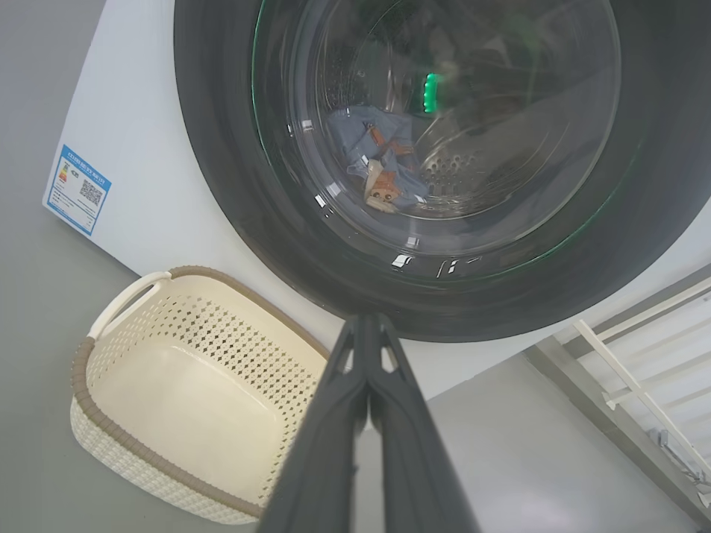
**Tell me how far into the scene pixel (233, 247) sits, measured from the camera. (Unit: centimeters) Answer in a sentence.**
Pixel (233, 247) appears at a camera distance of 47.4 cm.

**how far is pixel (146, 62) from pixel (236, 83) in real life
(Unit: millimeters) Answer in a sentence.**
In the real scene, pixel (236, 83) and pixel (146, 62) are separated by 109 mm, point to point.

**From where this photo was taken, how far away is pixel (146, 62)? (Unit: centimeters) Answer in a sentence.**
The camera sees pixel (146, 62) at a depth of 37.6 cm.

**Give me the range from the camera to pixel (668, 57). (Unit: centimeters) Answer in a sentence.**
Seen from the camera, pixel (668, 57) lies at a depth of 25.8 cm.

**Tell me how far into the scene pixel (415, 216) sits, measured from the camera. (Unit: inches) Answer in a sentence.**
From the lens, pixel (415, 216) is about 17.3 in away.

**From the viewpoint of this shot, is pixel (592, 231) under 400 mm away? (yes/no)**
Yes

